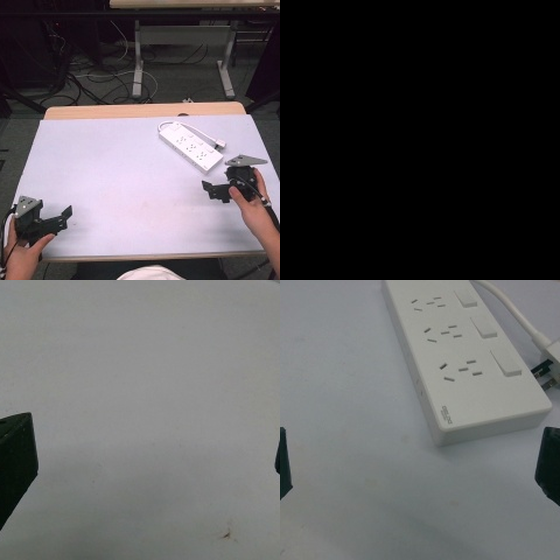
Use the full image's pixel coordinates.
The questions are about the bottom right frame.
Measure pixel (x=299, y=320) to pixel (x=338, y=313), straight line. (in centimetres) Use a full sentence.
The direct distance between pixel (x=299, y=320) and pixel (x=338, y=313) works out to 4.4 cm.
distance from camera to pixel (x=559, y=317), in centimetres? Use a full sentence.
The camera sees pixel (x=559, y=317) at a depth of 28.6 cm.
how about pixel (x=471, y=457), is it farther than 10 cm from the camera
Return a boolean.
true
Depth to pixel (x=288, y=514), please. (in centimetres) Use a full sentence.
The distance between the lens and pixel (x=288, y=514) is 15.8 cm.
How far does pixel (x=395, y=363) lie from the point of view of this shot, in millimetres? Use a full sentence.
The estimated depth of pixel (x=395, y=363) from the camera is 238 mm.
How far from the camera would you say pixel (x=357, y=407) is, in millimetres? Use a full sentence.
From the viewpoint of this photo, pixel (x=357, y=407) is 208 mm away.
